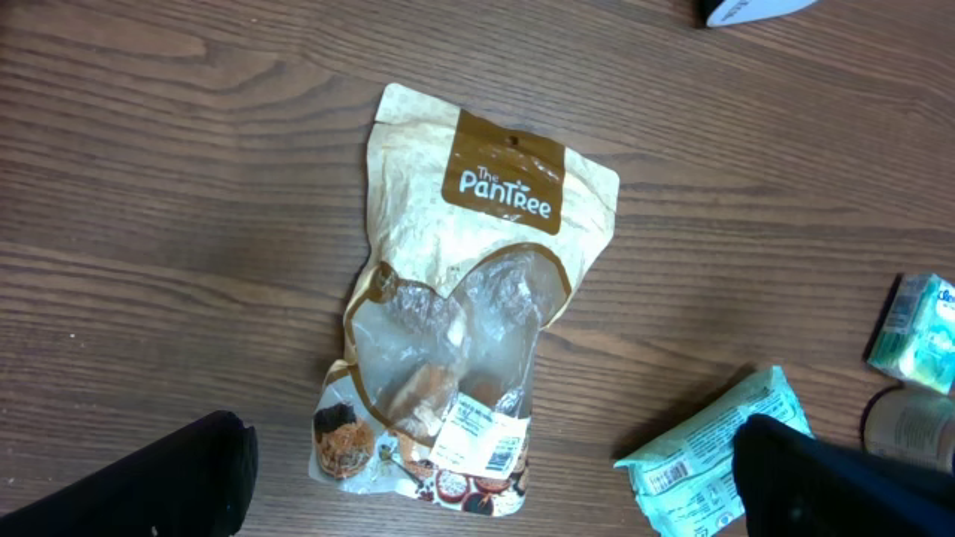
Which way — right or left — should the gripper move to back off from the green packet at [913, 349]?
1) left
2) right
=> 1) left
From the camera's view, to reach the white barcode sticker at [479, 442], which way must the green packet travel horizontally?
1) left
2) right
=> 1) left
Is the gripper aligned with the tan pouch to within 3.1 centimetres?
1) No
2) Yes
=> 2) Yes
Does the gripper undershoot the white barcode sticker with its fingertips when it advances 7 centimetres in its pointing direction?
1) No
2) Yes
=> 2) Yes
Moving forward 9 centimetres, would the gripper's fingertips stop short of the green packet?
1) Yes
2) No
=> 1) Yes
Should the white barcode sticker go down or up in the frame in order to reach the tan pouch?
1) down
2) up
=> 2) up
